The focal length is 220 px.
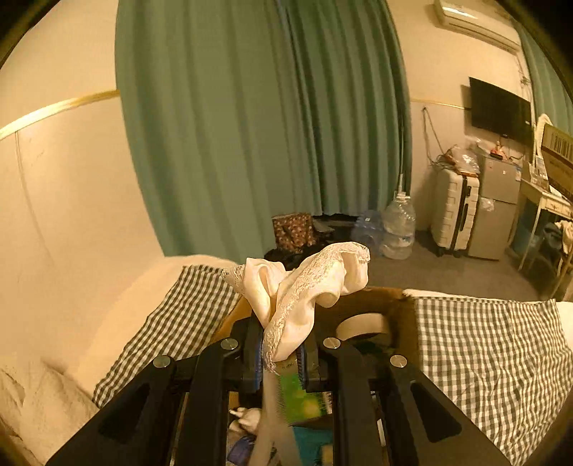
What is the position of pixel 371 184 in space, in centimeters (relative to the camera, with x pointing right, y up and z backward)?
(83.7, 54.7, -179.3)

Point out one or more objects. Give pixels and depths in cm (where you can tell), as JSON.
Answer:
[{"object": "green-and-white checked sheet", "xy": [494, 362]}, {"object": "open cardboard box", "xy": [401, 315], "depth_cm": 22.8}, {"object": "tape roll", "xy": [362, 324], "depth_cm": 25.7}, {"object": "small fridge", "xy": [496, 215]}, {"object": "white suitcase", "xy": [453, 212], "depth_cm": 115.4}, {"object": "wall TV", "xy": [500, 109]}]

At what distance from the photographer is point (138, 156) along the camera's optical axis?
23.74 inches

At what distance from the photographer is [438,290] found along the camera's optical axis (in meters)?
1.109

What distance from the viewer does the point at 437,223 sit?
1.367 m

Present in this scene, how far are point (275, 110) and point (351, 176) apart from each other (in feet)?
2.954

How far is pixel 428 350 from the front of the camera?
287mm

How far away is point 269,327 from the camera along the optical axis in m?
0.093

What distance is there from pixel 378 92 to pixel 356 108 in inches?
9.75

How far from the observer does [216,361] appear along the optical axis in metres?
0.068

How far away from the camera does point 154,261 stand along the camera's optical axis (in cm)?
60.8

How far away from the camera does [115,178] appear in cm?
45.3

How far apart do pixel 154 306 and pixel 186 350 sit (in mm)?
174

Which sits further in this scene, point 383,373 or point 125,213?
point 125,213

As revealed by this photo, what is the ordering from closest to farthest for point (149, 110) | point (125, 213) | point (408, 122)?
point (125, 213) < point (149, 110) < point (408, 122)

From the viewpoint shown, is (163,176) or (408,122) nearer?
(163,176)

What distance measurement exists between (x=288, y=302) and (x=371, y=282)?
1343 mm

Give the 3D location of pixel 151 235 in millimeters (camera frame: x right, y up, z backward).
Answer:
(-383, 32, -593)
